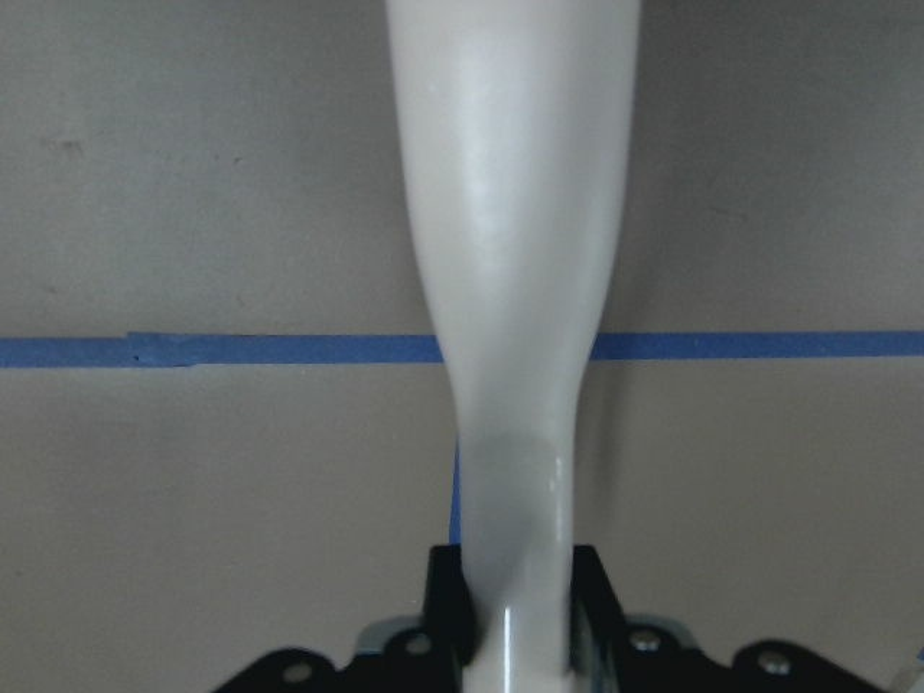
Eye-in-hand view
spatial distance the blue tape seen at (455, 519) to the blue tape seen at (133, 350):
12 cm.
